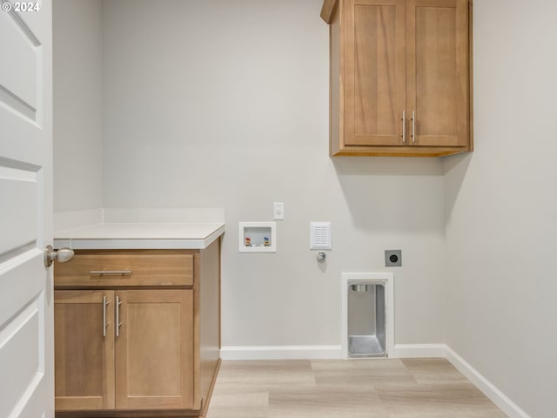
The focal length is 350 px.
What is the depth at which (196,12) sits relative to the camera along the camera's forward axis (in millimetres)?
2305

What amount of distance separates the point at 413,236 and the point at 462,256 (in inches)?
12.9

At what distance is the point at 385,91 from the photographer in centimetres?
200

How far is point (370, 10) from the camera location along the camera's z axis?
1.98 metres

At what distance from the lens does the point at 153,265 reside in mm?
1592

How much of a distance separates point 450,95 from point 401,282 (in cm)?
123

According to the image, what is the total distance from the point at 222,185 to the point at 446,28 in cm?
165

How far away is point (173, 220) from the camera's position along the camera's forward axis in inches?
91.1

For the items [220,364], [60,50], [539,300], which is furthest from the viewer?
[220,364]

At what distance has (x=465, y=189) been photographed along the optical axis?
2107 millimetres

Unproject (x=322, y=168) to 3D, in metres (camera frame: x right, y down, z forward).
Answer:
(0.30, -0.27, 2.35)

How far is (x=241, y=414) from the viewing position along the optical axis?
1.74m

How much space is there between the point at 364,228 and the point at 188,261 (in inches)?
50.0

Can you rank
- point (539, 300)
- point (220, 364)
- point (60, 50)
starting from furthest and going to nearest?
point (220, 364), point (60, 50), point (539, 300)

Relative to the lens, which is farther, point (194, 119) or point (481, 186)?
point (194, 119)

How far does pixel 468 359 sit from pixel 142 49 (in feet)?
9.34

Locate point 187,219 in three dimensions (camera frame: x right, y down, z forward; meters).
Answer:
(-0.61, 0.07, 2.32)

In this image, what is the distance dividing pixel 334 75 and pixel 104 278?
68.9 inches

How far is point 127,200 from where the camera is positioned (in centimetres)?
232

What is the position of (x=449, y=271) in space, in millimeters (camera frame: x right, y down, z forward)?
(1148, 418, 2330)

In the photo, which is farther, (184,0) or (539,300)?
(184,0)

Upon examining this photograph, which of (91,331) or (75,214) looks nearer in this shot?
(91,331)

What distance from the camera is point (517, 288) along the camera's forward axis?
1659 millimetres
